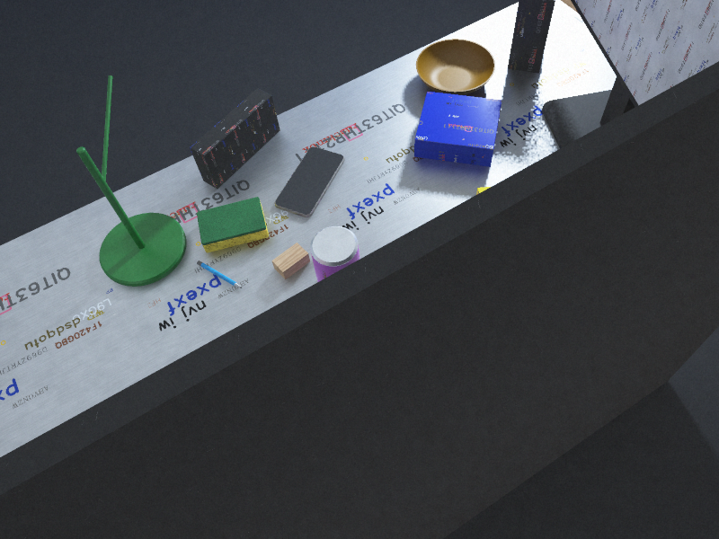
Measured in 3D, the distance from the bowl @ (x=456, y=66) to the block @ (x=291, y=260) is 57.8 centimetres.
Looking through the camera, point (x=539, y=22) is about 118.3 centimetres away.
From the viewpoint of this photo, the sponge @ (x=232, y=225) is 108.1 centimetres away.
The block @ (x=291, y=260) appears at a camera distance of 104.0 centimetres.
